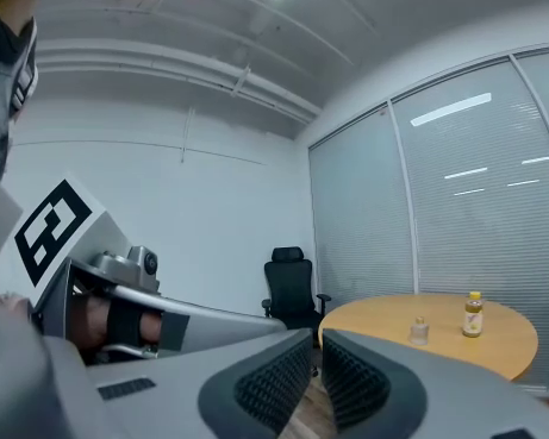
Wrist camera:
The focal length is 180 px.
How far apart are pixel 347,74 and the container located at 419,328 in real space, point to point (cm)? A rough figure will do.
242 cm
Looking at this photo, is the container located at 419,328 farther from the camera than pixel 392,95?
no
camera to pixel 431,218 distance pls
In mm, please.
943 mm
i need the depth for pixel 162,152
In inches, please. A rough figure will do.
64 in
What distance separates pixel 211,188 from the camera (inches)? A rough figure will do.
71 in
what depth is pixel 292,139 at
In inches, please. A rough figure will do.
93 in
